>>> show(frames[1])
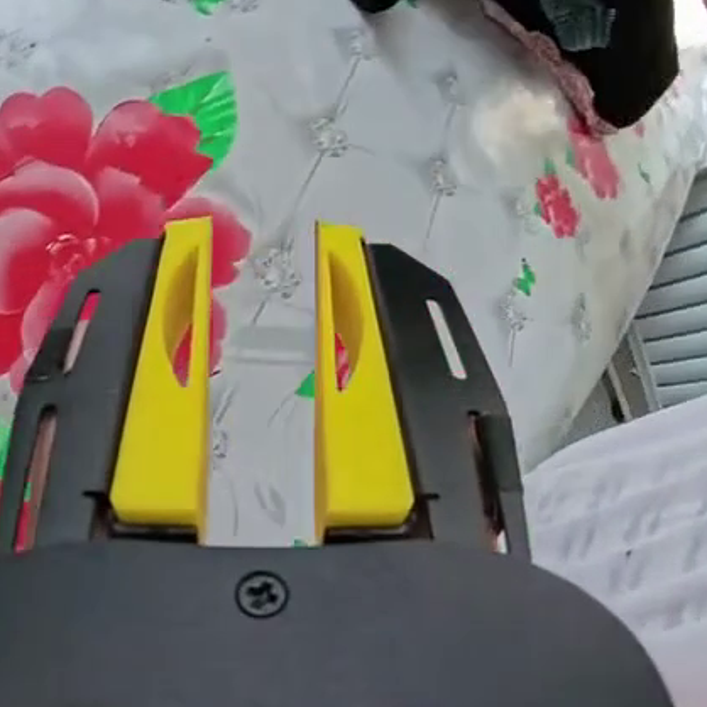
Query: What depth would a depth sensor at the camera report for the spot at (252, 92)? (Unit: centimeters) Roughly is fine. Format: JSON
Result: {"answer_cm": 34}
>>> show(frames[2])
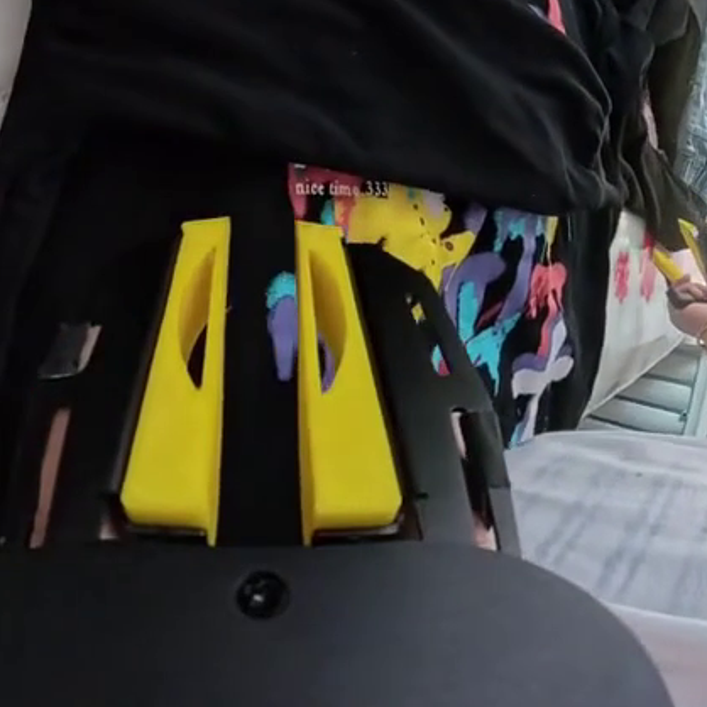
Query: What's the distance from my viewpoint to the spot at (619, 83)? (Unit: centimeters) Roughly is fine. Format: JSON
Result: {"answer_cm": 50}
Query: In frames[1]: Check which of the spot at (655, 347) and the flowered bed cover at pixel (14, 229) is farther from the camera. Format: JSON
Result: {"answer": "spot at (655, 347)"}
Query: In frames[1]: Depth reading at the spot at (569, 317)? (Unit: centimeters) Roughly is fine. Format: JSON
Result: {"answer_cm": 55}
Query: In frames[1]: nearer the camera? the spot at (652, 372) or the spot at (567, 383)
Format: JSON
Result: {"answer": "spot at (567, 383)"}
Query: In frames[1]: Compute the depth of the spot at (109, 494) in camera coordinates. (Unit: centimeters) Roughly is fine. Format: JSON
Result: {"answer_cm": 7}
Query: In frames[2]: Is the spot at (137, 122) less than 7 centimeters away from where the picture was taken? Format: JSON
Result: {"answer": false}
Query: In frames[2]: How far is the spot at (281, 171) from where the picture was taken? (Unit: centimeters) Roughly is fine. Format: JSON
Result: {"answer_cm": 25}
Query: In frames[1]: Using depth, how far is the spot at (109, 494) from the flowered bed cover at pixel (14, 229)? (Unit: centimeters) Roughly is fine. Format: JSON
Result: {"answer_cm": 26}
